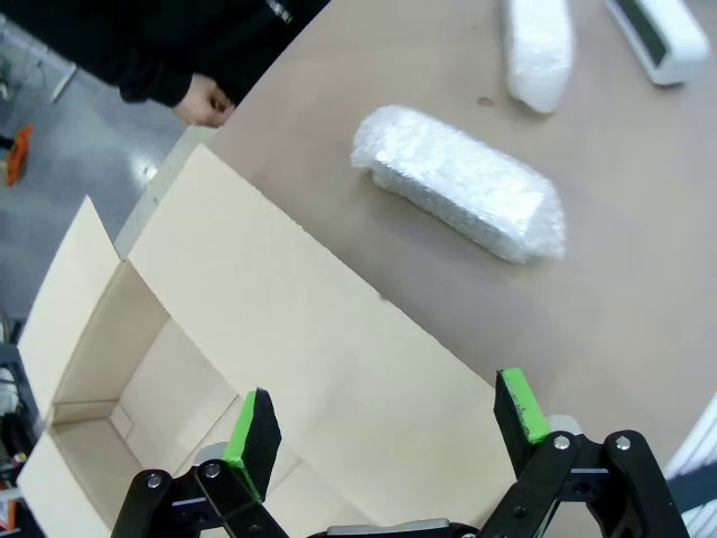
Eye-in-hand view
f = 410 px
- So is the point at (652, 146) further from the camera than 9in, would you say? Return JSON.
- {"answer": true}
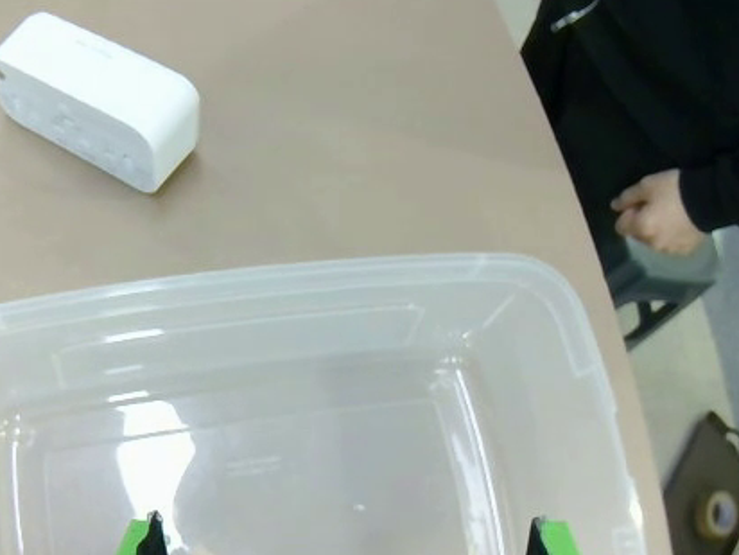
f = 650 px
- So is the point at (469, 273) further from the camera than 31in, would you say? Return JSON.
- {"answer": false}
